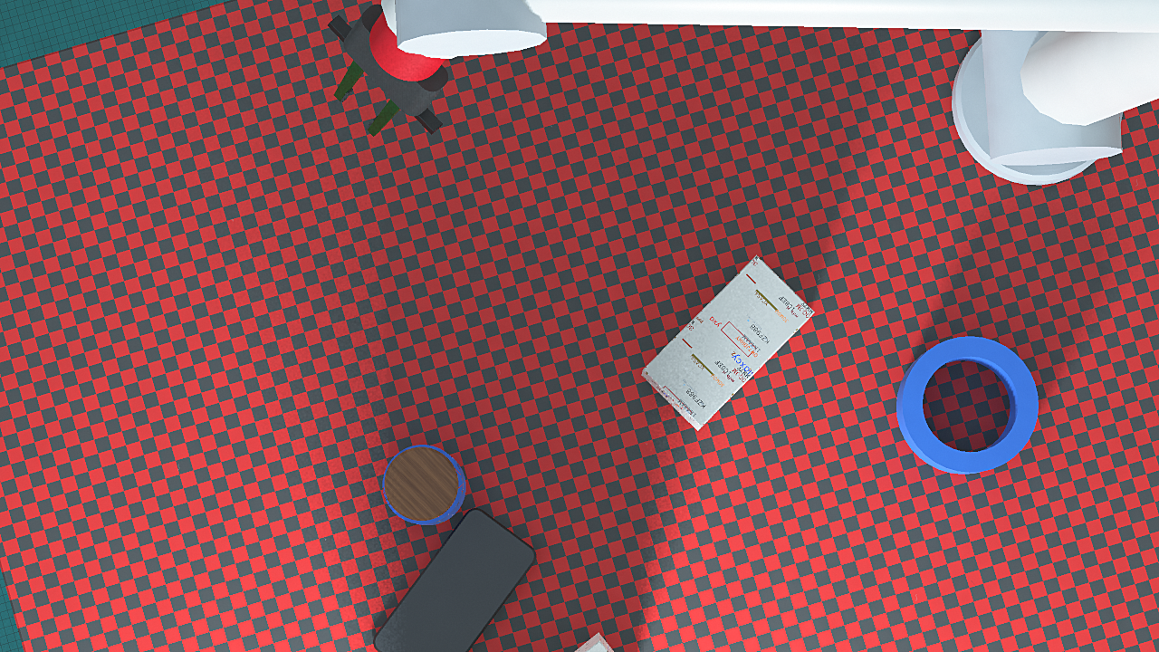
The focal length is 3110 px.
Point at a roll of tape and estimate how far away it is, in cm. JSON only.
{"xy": [1014, 387], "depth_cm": 246.6}
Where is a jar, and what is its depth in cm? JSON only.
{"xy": [424, 484], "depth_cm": 240.4}
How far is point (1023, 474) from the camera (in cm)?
250.8
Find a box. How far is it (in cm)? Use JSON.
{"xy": [727, 342], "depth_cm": 244.2}
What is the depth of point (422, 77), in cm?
226.1
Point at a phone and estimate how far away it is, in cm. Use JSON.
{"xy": [458, 589], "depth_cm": 249.4}
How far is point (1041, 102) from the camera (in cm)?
237.7
